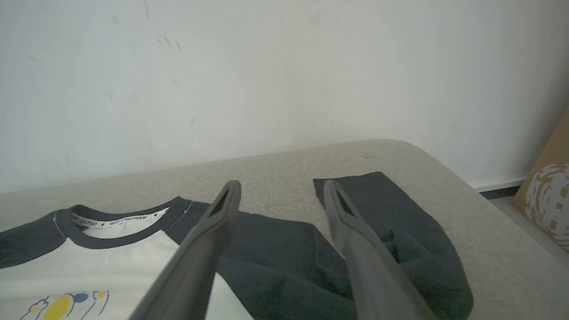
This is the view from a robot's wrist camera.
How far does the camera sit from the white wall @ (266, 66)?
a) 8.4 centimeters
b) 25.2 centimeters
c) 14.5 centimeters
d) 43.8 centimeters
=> d
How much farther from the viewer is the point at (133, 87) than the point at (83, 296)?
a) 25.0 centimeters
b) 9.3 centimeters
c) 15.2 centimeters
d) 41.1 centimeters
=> a
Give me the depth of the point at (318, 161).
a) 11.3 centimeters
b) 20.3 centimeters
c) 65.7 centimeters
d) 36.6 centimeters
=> d
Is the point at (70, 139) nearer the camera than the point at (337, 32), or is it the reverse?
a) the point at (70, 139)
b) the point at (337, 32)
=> b
